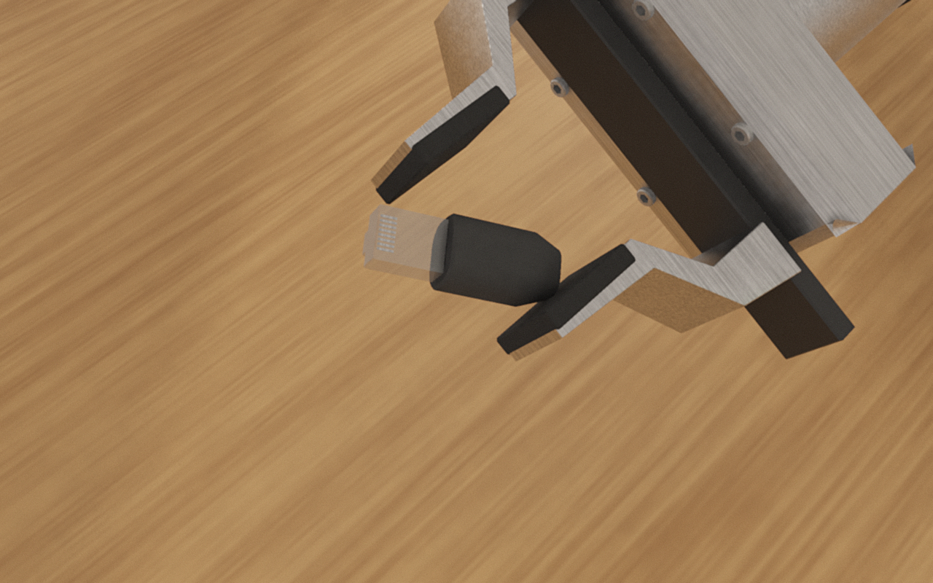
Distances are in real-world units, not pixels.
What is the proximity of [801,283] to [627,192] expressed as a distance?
0.144 metres

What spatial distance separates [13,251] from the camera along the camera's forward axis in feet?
1.271

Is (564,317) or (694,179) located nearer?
(564,317)

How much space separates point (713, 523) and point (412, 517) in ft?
0.261

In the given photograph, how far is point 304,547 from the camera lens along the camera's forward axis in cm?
30.7

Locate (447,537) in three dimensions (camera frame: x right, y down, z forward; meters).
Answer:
(-0.005, 0.065, 0.308)

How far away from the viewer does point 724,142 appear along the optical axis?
256 millimetres

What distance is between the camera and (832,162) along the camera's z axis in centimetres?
24.9

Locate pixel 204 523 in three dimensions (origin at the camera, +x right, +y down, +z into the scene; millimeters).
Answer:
(-70, 62, 313)

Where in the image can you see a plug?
(463,256)

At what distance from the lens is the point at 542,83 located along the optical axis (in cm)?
44.1

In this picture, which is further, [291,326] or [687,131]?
[291,326]

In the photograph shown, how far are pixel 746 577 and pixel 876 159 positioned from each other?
111mm

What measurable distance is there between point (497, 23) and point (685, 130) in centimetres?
4.8

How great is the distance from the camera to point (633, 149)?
10.65 inches

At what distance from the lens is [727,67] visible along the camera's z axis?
0.247 meters

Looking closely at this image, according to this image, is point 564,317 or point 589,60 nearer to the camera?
point 564,317

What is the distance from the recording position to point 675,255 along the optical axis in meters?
0.246
